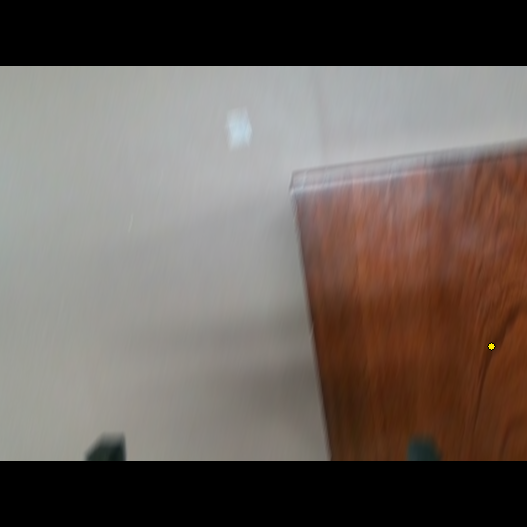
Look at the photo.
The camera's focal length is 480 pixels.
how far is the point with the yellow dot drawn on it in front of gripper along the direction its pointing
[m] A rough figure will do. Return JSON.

{"result_m": 0.19}

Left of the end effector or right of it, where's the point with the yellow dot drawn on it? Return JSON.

{"result": "right"}

